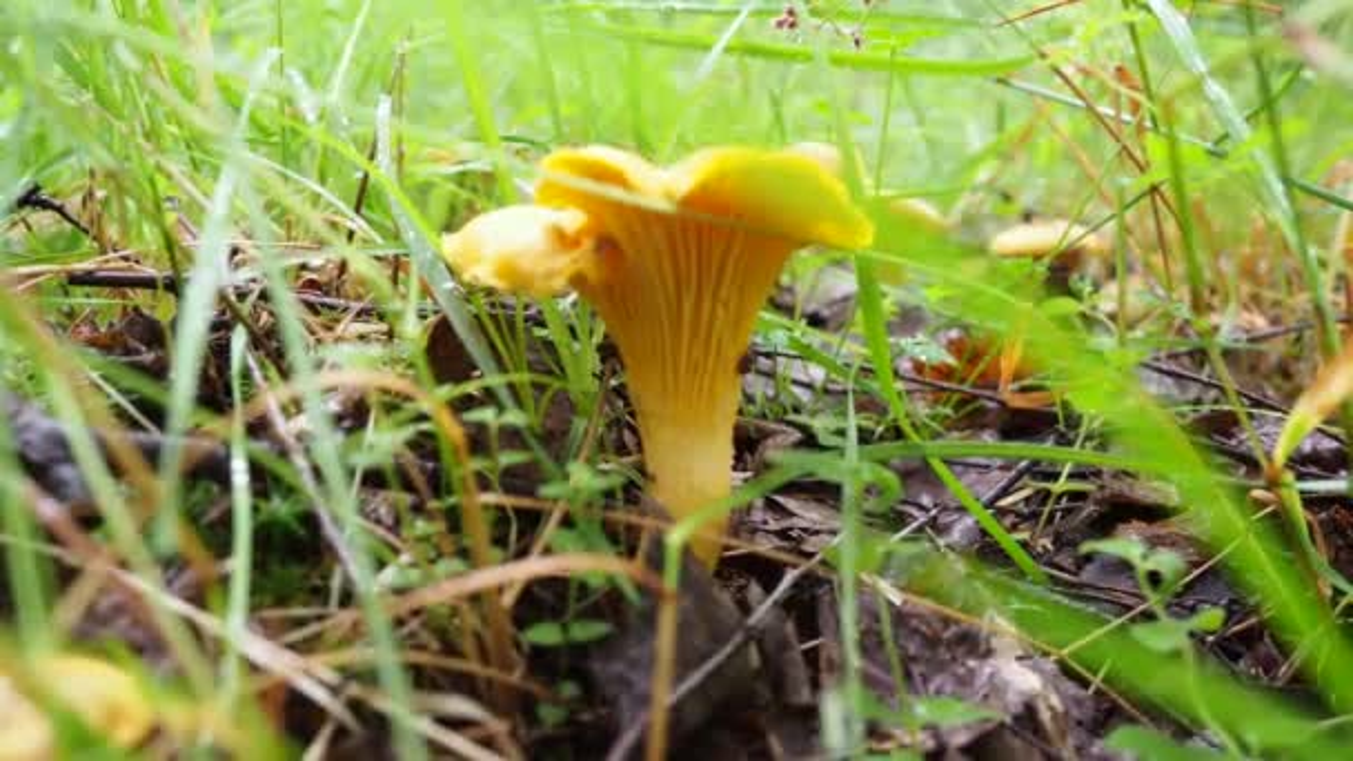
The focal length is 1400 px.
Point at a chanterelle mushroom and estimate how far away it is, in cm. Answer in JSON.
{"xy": [666, 281], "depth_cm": 23.6}
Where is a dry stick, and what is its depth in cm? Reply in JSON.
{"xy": [174, 285], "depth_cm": 26.6}
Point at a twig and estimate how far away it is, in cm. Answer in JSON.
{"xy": [50, 205], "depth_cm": 29.0}
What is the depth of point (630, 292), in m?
0.24
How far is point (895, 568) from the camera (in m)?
0.25
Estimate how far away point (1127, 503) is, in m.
0.30
